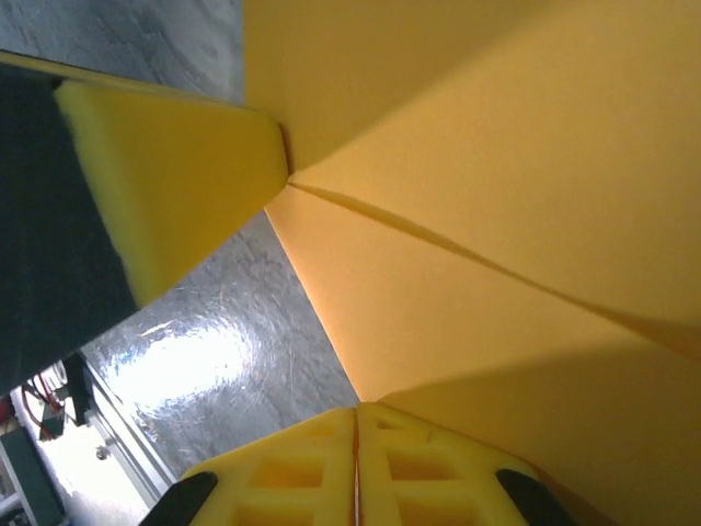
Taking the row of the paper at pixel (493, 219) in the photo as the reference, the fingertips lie below it.
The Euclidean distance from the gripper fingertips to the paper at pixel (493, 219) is 5.5 cm.
